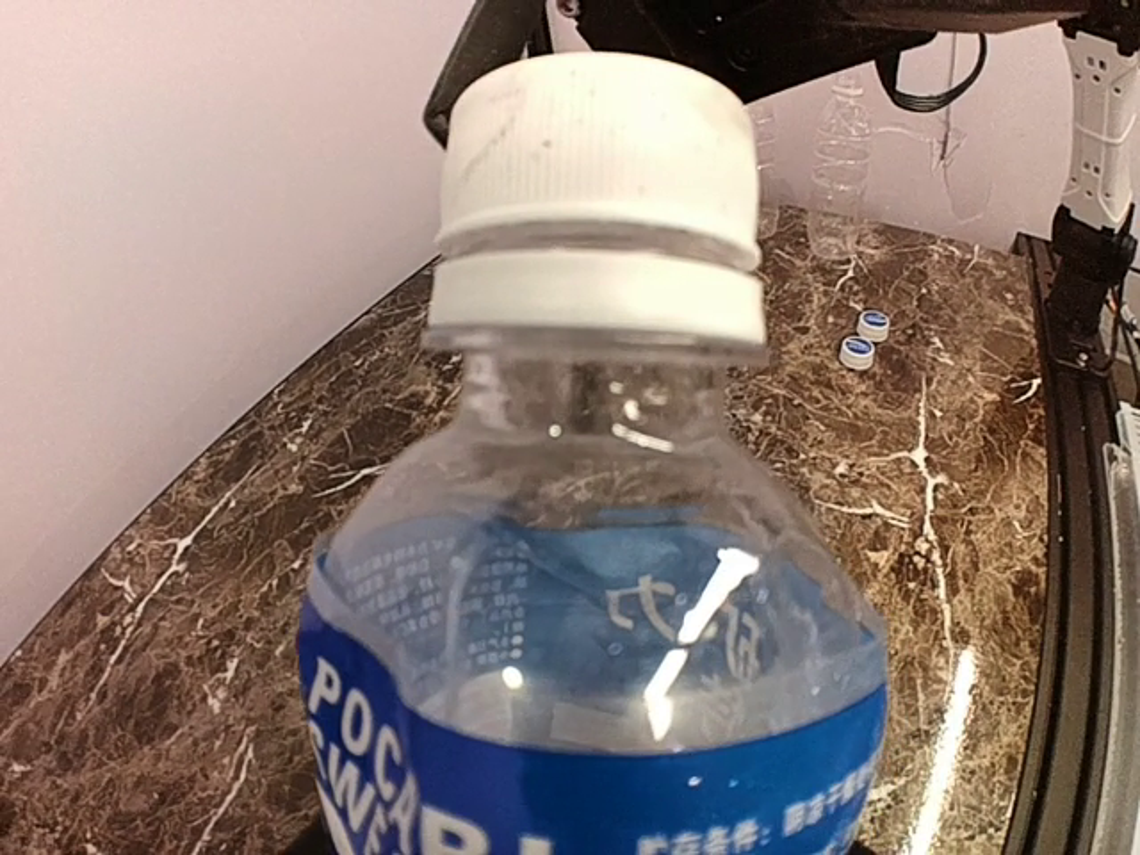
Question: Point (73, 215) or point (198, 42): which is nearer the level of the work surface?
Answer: point (73, 215)

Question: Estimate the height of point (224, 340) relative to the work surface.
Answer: roughly 6.7 cm

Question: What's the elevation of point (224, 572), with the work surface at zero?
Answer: roughly 0.0 cm

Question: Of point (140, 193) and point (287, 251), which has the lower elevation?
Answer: point (287, 251)

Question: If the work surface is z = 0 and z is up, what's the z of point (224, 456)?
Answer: roughly 0.0 cm

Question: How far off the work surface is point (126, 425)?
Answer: roughly 6.6 cm

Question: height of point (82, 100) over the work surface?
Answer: roughly 35.3 cm

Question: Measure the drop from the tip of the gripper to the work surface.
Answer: roughly 22.8 cm

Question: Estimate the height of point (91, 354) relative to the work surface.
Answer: roughly 14.6 cm

